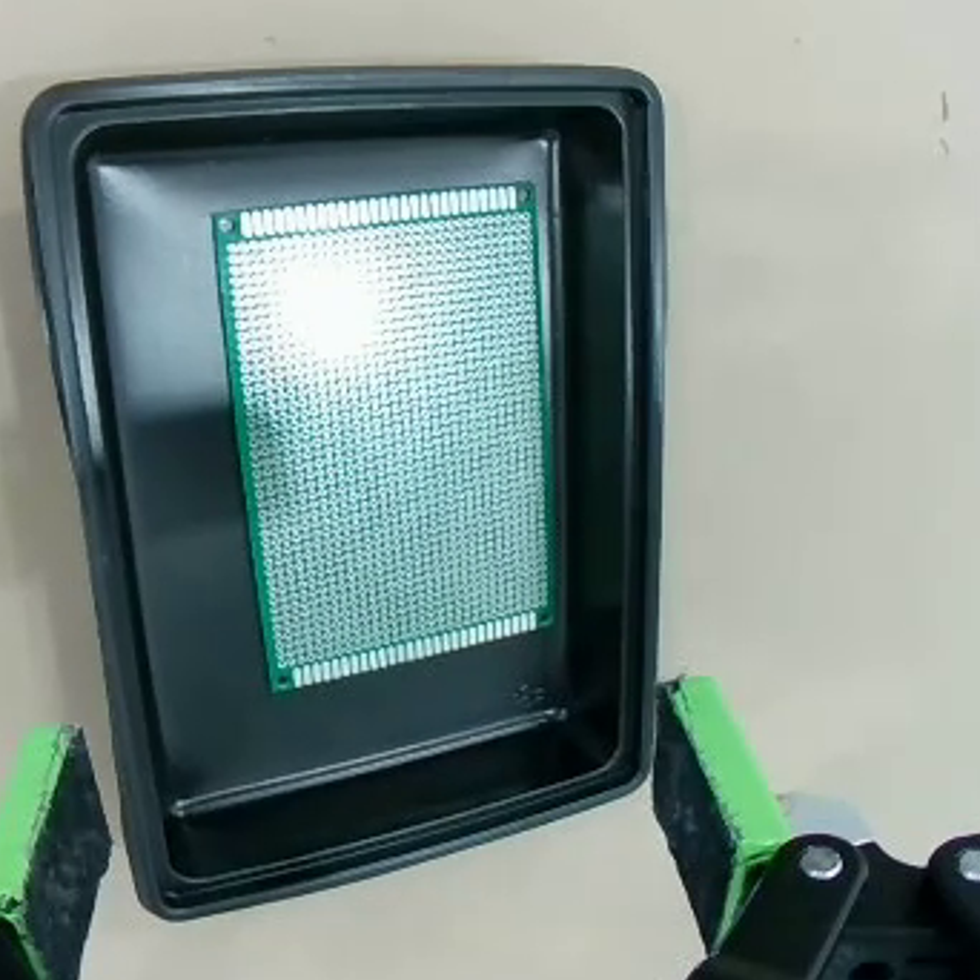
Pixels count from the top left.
I'd like the real length of the green BCB, please. Give it in millimeters.
Roughly 118 millimetres.

will need to grip the green BCB, how wide is it
Give it in millimeters.
Looks like 80 millimetres.

How far from the camera would you say the green BCB is (millimeters)?
That's 249 millimetres.

